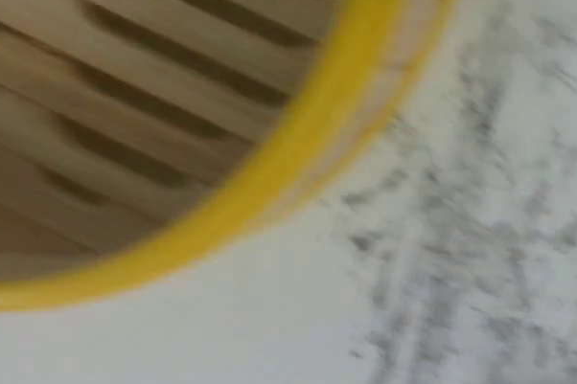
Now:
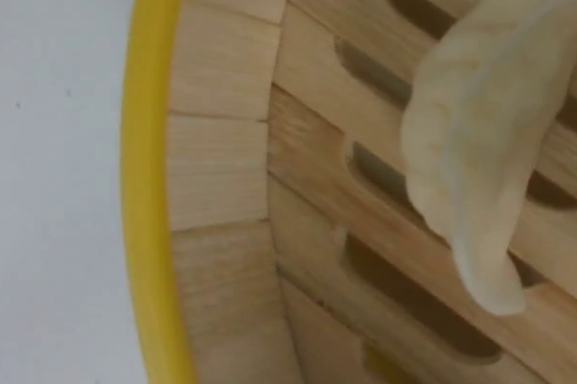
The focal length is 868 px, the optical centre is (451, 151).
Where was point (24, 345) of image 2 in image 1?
out of view
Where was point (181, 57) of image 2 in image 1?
out of view
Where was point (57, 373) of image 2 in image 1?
out of view
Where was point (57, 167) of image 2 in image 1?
out of view
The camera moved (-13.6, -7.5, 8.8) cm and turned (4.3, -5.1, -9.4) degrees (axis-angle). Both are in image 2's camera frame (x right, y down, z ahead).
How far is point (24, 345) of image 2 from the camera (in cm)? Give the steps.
In image 1: out of view, so can't triangulate
Depth by eye ≈ 21.4 cm
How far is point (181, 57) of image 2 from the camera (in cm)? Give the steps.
In image 1: out of view, so can't triangulate
Depth by eye ≈ 13.4 cm
